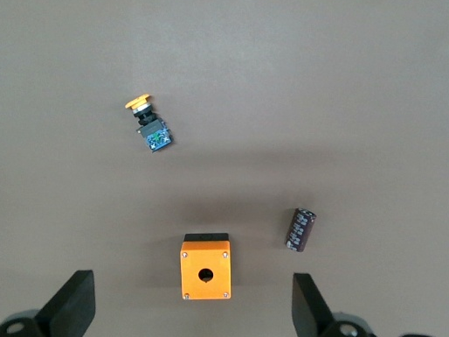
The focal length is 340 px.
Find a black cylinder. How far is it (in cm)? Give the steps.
Position in the image: (301, 229)
Endpoints: (293, 249), (307, 209)
Size in the image = sqrt((307 - 293)^2 + (249 - 209)^2) = 42 px
Actual size ≈ 6.5 cm
Distance from the camera = focal length * actual size / size in the image = 340 * 6.5 / 42 = 52.6 cm
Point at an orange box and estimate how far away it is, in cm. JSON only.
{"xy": [206, 269], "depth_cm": 50.2}
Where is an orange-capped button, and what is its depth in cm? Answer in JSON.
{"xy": [149, 127], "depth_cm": 48.7}
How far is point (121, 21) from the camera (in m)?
0.48
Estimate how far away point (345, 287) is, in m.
0.56
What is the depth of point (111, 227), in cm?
54.4
